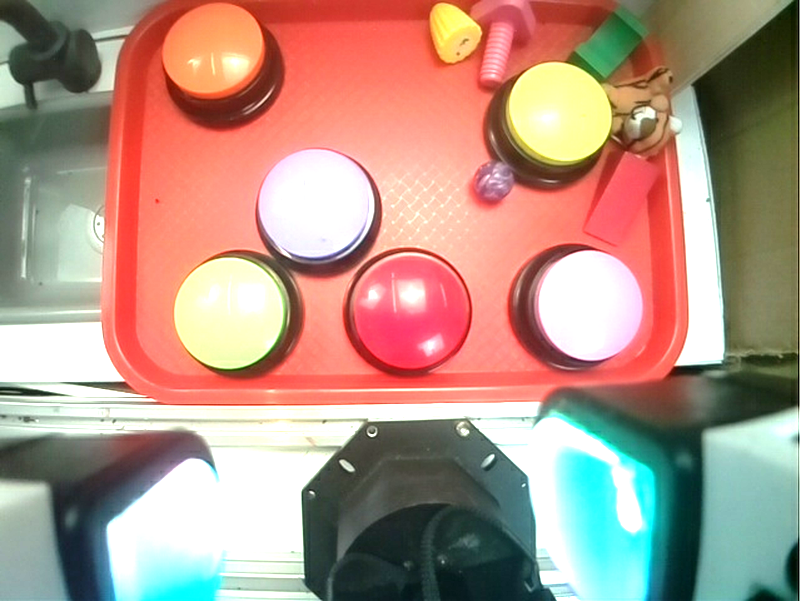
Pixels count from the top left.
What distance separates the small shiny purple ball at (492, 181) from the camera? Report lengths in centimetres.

~27.0 cm.

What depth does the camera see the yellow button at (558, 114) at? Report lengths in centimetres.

~26.0 cm.

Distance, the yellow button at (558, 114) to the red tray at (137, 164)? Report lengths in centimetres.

~29.6 cm.

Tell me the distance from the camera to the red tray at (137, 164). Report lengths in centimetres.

~29.3 cm.

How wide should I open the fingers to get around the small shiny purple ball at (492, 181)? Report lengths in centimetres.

~2.8 cm.

